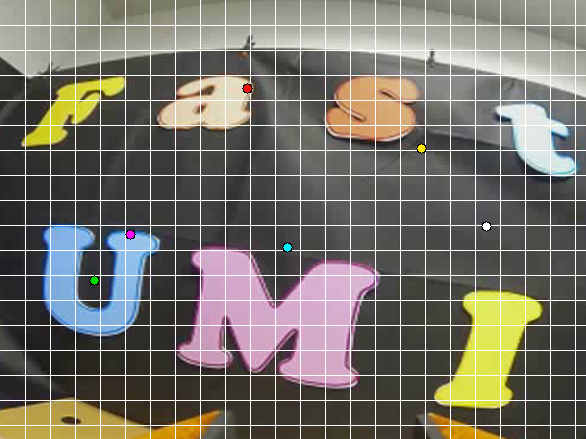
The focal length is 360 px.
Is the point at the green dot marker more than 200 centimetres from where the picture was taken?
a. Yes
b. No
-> b
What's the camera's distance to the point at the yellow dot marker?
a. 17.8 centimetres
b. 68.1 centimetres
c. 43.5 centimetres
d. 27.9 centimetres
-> b
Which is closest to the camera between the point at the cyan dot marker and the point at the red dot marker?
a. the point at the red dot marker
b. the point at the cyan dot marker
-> b
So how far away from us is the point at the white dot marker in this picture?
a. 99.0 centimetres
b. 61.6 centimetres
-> b
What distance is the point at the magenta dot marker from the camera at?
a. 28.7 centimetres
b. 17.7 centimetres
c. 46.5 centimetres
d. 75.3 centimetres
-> d
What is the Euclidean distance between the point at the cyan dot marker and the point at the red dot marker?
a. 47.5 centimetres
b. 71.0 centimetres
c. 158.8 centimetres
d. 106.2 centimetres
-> a
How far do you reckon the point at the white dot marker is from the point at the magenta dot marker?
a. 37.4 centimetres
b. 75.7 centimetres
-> b
